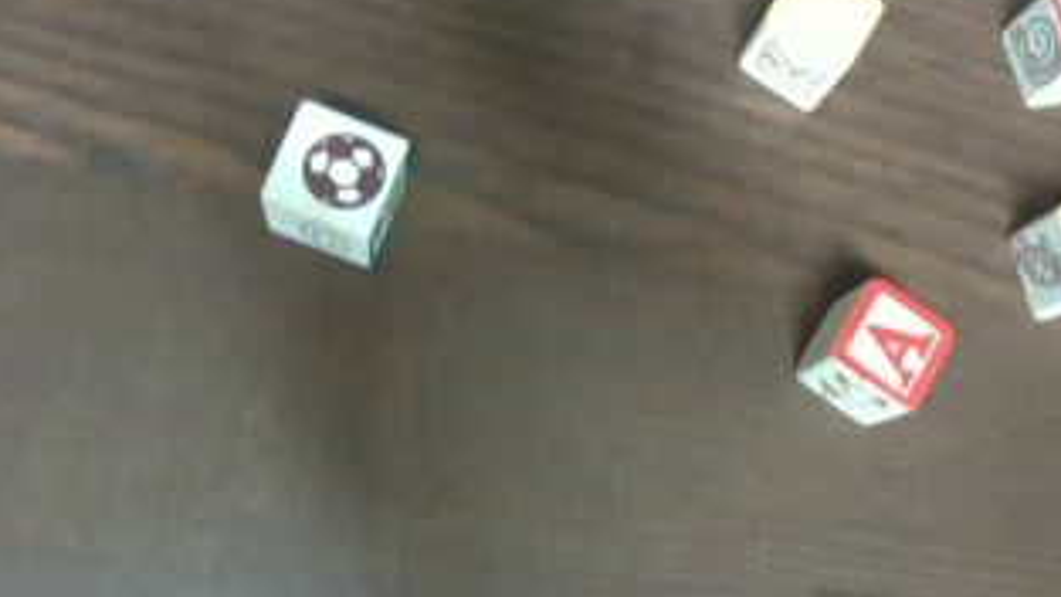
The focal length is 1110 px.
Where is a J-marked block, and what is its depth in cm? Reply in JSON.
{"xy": [333, 188], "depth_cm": 28.7}
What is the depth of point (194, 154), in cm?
31.1
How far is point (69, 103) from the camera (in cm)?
30.6
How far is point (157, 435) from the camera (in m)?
0.294
